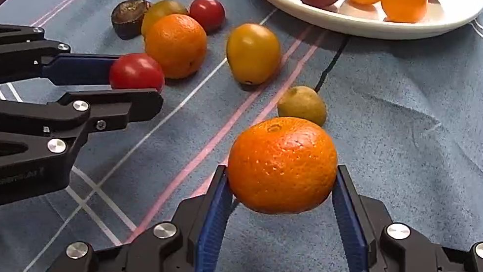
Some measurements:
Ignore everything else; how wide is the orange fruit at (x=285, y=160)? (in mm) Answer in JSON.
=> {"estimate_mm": 39}
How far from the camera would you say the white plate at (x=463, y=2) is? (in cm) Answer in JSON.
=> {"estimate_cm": 24.7}
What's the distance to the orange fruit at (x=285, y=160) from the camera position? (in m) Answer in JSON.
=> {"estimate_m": 0.100}
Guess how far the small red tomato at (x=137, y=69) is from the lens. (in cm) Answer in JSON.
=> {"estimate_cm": 14.6}
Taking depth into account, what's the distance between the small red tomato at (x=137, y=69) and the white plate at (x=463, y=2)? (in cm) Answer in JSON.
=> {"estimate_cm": 28.1}
